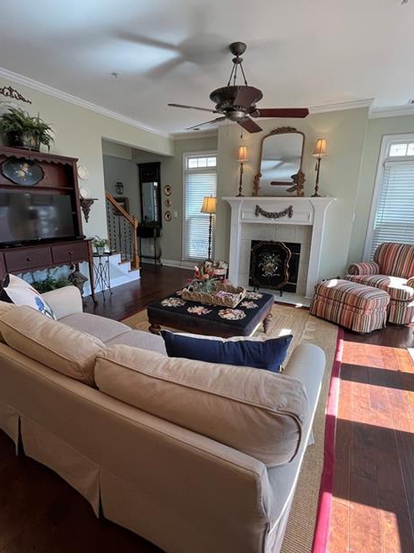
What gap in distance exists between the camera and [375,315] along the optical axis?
3104mm

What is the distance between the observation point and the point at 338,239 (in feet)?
13.5

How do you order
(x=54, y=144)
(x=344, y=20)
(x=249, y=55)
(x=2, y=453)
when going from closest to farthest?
(x=2, y=453)
(x=344, y=20)
(x=249, y=55)
(x=54, y=144)

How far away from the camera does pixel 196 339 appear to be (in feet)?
3.82

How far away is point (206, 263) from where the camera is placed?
2981 mm

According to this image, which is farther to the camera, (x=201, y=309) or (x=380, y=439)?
(x=201, y=309)

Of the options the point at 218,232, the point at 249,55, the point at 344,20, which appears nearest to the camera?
the point at 344,20

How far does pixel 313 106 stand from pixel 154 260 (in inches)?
175

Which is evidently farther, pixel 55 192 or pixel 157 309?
pixel 55 192

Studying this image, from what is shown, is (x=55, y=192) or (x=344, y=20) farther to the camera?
(x=55, y=192)

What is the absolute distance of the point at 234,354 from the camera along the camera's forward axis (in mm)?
1098

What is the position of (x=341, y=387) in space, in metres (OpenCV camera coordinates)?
(1.09, 0.90, 2.24)

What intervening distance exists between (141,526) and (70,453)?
0.44 m

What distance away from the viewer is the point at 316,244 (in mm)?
4144

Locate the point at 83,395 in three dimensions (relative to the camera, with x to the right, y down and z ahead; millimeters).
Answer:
(-456, 435, 993)

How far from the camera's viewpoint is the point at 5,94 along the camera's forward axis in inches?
118

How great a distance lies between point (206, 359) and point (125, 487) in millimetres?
589

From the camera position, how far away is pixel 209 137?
5.37m

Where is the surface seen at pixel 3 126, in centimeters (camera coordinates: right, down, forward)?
(-225, -166, 297)

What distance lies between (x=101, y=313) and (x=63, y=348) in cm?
261

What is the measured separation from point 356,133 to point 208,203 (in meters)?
2.36

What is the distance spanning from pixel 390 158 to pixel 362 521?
4489 mm

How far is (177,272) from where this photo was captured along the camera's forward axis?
5.84 metres
